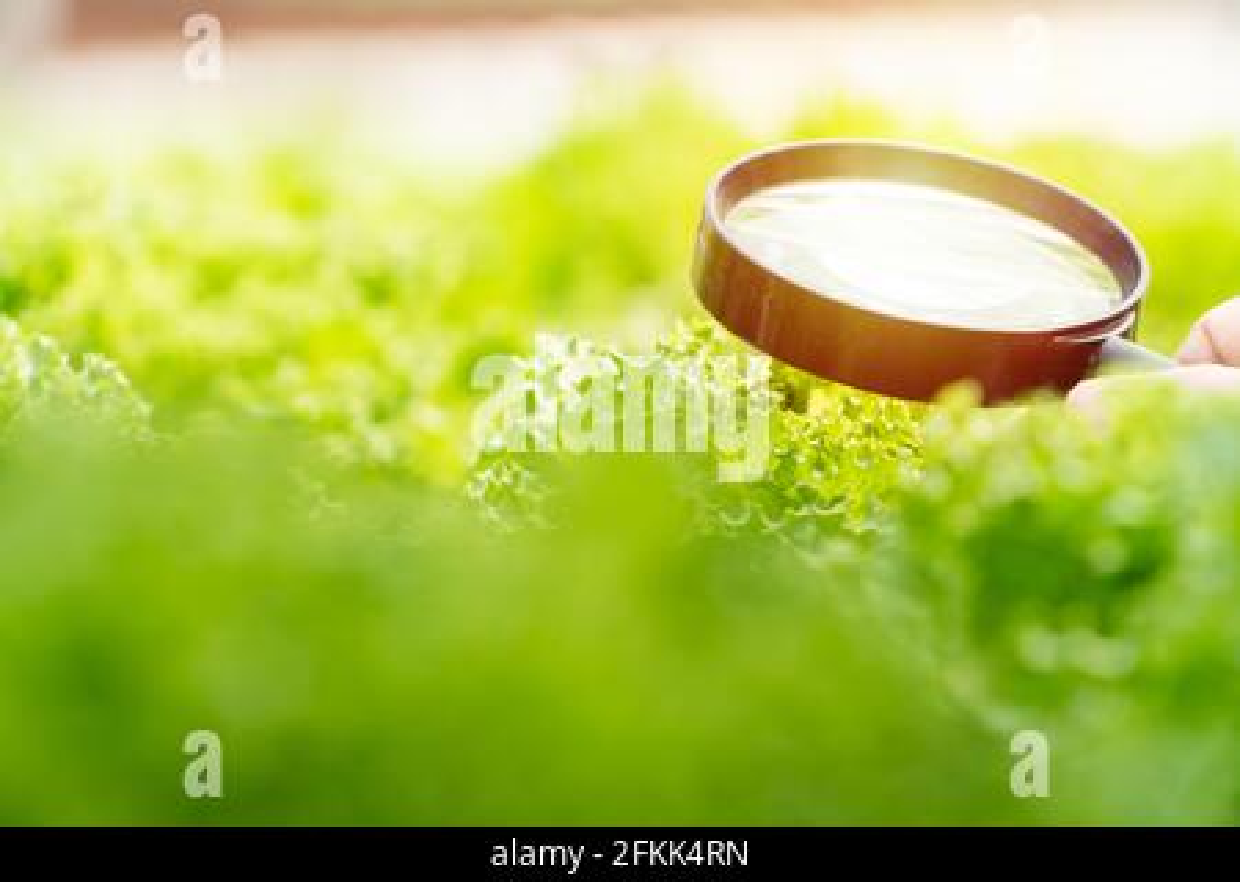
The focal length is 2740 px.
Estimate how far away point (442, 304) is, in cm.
71.2
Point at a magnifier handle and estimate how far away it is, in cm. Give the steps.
Pixel: (1131, 356)
Edges: (1100, 356), (1175, 362)
Size in the image = √((1175 - 1100)² + (362 - 356)²) = 75 px
Real size ≈ 1.4 cm
Depth = focal length · real size / size in the image = 2740 · 1.4 / 75 = 51.1 cm
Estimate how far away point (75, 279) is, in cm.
65.3
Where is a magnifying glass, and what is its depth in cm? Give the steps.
Pixel: (921, 268)
Edges: (701, 235), (1136, 307)
Size in the image = √((1136 - 701)² + (307 - 235)²) = 441 px
Real size ≈ 8.8 cm
Depth = focal length · real size / size in the image = 2740 · 8.8 / 441 = 54.7 cm
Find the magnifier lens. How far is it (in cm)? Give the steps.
Pixel: (924, 254)
Edges: (728, 216), (1122, 293)
Size in the image = √((1122 - 728)² + (293 - 216)²) = 401 px
Real size ≈ 8.1 cm
Depth = focal length · real size / size in the image = 2740 · 8.1 / 401 = 55.3 cm
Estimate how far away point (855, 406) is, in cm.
53.0
